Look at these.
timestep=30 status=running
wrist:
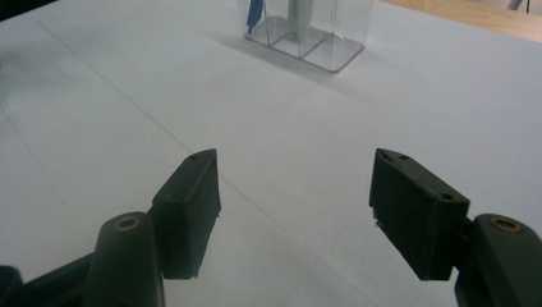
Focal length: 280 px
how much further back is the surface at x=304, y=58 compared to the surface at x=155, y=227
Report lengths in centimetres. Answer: 20.8 centimetres
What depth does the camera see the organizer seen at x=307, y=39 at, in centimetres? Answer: 25.7 centimetres
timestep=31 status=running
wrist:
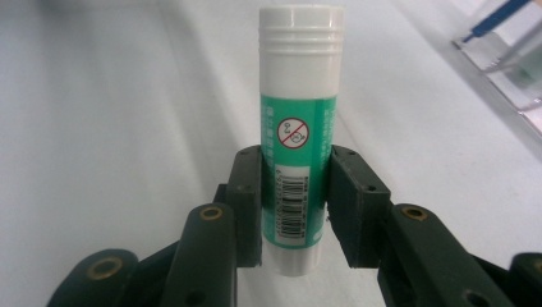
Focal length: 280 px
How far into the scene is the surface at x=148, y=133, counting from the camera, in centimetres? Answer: 15.9 centimetres
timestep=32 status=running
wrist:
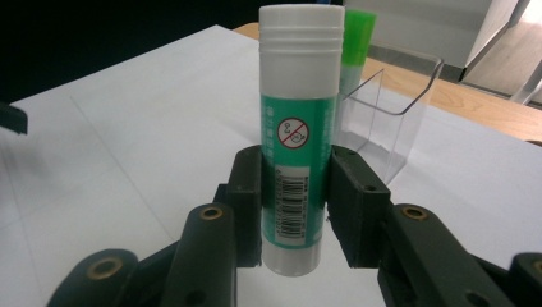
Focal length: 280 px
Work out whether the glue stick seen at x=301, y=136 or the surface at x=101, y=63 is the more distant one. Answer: the surface at x=101, y=63
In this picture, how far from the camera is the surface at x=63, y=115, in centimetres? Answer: 37.0 centimetres
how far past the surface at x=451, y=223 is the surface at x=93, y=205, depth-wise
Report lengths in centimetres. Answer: 4.3 centimetres
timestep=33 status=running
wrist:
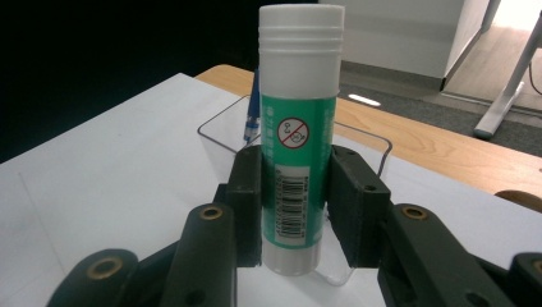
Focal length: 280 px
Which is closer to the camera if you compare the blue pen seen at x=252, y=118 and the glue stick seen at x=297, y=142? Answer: the glue stick
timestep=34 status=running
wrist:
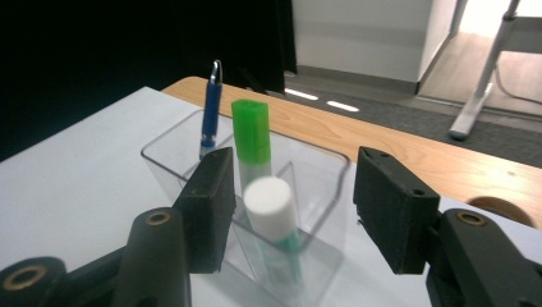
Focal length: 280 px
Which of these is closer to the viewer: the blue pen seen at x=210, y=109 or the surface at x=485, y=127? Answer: the blue pen seen at x=210, y=109
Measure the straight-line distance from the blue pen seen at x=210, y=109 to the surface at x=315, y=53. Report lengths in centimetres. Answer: 163.6 centimetres
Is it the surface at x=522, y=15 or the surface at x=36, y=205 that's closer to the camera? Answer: the surface at x=36, y=205
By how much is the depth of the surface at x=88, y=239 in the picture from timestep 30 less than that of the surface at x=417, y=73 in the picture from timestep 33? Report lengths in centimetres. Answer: 130.3 centimetres
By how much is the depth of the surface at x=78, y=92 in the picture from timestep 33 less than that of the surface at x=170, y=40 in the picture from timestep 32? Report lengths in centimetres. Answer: 17.3 centimetres
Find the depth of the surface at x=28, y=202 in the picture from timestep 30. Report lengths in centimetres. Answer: 20.6 centimetres
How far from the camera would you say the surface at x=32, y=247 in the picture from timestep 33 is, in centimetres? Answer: 27.9 centimetres
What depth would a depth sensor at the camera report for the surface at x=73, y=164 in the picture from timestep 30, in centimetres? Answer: 22.6 centimetres
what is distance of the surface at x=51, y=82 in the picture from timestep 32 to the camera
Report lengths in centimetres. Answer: 97.2 centimetres
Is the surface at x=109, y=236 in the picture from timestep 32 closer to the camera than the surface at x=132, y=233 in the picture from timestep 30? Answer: no
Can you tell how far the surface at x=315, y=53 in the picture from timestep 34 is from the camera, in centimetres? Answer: 170.1 centimetres
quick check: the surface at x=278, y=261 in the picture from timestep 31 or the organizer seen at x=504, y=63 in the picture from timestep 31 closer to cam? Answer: the surface at x=278, y=261 in the picture from timestep 31
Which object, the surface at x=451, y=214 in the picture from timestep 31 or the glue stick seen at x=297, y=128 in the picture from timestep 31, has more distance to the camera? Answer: the surface at x=451, y=214 in the picture from timestep 31
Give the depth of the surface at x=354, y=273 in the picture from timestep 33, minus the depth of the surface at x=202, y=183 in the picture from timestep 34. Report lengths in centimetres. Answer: 13.6 centimetres
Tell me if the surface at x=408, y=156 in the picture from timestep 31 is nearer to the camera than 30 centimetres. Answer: yes
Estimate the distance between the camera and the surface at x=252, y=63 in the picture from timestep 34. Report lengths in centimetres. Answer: 138.1 centimetres
